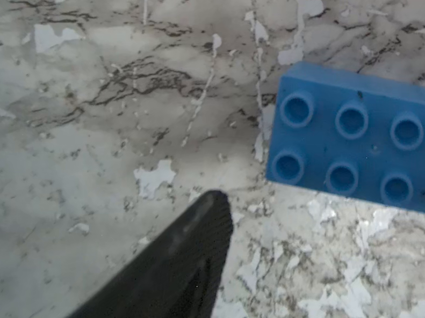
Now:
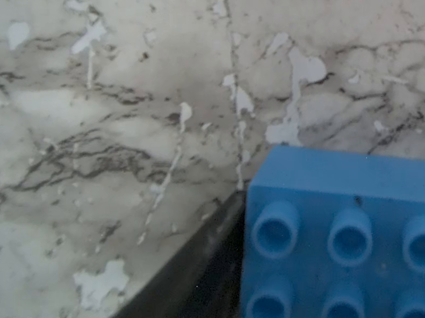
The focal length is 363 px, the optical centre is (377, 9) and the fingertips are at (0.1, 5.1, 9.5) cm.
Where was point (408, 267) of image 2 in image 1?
[393, 144]
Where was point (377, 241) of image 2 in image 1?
[371, 125]
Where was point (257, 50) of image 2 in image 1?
out of view
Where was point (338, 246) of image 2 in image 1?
[342, 124]
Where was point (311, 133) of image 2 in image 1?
[313, 56]
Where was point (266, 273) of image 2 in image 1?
[288, 140]
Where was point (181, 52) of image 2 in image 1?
out of view
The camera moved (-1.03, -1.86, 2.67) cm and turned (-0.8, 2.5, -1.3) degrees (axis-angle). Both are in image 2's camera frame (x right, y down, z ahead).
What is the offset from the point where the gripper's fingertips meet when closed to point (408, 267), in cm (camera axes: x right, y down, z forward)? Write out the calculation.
Match in image 1: (393, 144)
Lens distortion: small
Without the rotation = (393, 144) rotated by (0.8, -2.5, 1.3) degrees = (374, 138)
Parallax in y = 138 - 267 = -129 px
Pixels from centre = 138 - 9 = 129 px
Depth = (focal length * move down - pixels from centre * move ahead) / parallax = (363 * (-1.86) - 129 * 2.67) / (-129) = (-675.18 - 344.43) / (-129) = -1019.61 / (-129) = 7.9 cm
Right of the camera ≈ 0.7 cm
Down from the camera ≈ 5.3 cm
Offset = (right, down, depth) - fingertips = (0.7, 5.3, 7.9) - (0.1, 5.1, 9.5) = (0.6, 0.2, -1.6) cm
Would closing now pinch that exact spot? yes
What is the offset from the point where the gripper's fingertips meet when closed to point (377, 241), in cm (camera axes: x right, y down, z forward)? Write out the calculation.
Match in image 1: (371, 125)
Lens distortion: small
Without the rotation = (371, 125) rotated by (0.8, -2.5, 1.3) degrees = (353, 119)
Parallax in y = 119 - 241 = -122 px
Pixels from centre = 119 - 9 = 110 px
Depth = (focal length * move down - pixels from centre * move ahead) / parallax = (363 * (-1.86) - 110 * 2.67) / (-122) = (-675.18 - 293.7) / (-122) = -968.88 / (-122) = 7.9 cm
Right of the camera ≈ 0.0 cm
Down from the camera ≈ 4.8 cm
Offset = (right, down, depth) - fingertips = (0.0, 4.8, 7.9) - (0.1, 5.1, 9.5) = (-0.1, -0.3, -1.6) cm
Would closing now pinch that exact spot? yes
